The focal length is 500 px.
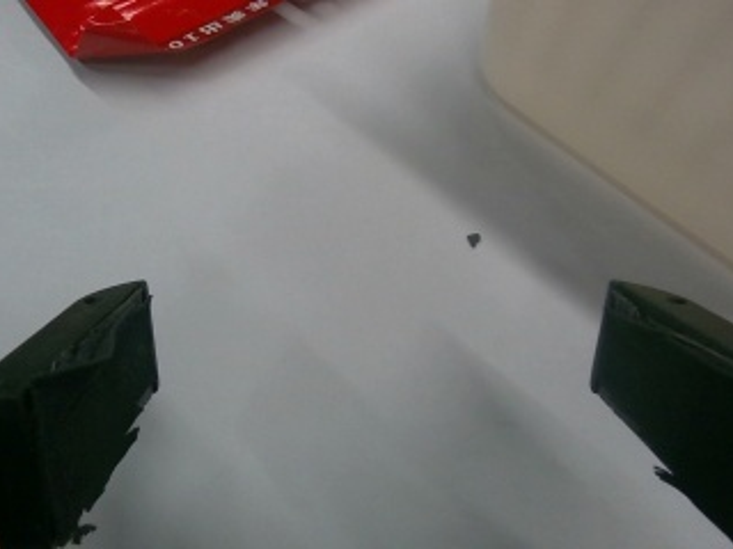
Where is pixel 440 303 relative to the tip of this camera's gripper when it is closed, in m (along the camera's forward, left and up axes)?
(0.025, -0.019, -0.001)

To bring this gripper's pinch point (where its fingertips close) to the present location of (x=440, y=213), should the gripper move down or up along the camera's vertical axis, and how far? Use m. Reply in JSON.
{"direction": "up", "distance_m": 0.025}

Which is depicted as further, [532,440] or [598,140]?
[598,140]

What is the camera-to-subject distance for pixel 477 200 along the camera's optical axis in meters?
0.154

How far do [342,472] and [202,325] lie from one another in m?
0.051

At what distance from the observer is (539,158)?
16.3 cm

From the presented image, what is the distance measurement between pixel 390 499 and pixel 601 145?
11.3 cm

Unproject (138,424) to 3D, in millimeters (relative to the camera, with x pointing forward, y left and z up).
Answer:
(116, 55, -36)

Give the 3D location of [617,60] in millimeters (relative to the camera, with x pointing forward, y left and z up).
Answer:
(126, -61, 53)

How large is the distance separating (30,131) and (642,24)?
0.572 ft

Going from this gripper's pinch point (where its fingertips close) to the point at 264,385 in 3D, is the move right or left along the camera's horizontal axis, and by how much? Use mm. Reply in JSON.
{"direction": "left", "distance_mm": 26}

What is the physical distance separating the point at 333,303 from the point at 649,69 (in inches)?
3.75

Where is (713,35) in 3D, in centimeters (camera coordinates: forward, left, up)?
(10.8, -7.2, 5.0)

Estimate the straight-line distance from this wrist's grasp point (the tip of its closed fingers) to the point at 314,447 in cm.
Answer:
3.8

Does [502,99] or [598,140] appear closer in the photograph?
[598,140]

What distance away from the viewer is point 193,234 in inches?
5.53

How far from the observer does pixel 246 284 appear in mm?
135

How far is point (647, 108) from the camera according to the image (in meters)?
0.129

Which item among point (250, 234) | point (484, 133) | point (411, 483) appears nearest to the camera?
point (411, 483)

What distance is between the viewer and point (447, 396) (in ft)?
0.415

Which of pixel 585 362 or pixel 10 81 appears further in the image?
pixel 10 81

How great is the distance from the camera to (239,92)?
0.166 metres

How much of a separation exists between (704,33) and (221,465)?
0.142m

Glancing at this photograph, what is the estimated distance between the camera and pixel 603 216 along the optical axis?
15.5 cm

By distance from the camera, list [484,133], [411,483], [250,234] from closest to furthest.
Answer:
[411,483]
[250,234]
[484,133]

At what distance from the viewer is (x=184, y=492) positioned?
111 millimetres
